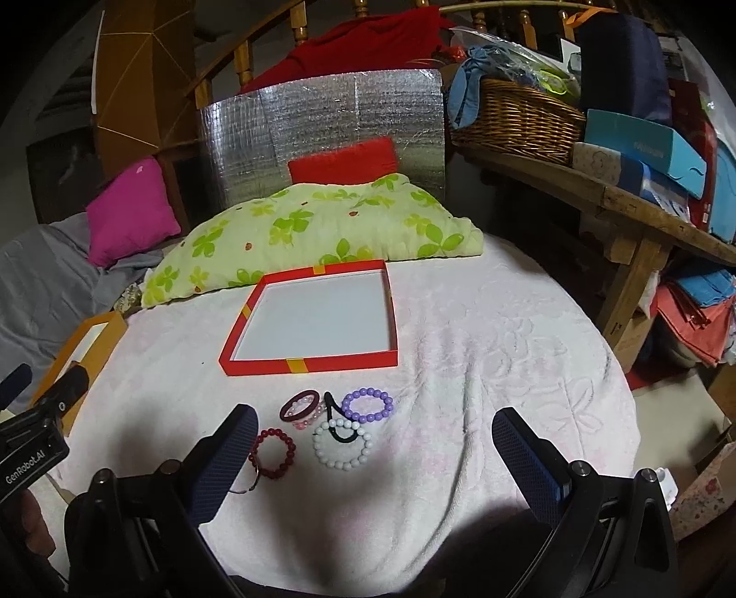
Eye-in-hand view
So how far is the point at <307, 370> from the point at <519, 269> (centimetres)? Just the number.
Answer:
51.8
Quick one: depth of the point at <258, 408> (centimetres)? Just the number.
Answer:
34.7
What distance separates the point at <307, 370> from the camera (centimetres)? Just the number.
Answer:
38.4
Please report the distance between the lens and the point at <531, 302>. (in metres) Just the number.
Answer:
0.485
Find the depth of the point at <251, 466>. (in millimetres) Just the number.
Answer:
281
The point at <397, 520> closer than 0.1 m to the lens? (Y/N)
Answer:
N
